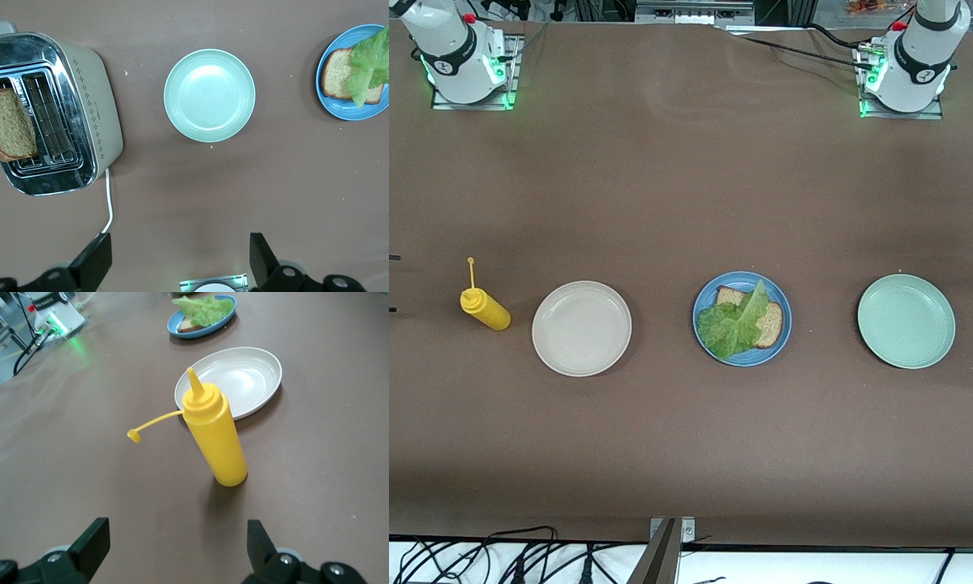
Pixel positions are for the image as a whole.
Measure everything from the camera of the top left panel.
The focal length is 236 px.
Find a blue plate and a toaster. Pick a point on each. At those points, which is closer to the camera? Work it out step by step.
Blue plate: pixel (340, 109), depth ≈ 53.8 cm
Toaster: pixel (92, 103), depth ≈ 39.8 cm
Compare the depths: 39.8 < 53.8
Closer: toaster
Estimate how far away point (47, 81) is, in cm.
34.3
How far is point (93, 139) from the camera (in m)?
0.39
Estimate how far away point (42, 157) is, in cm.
37.6
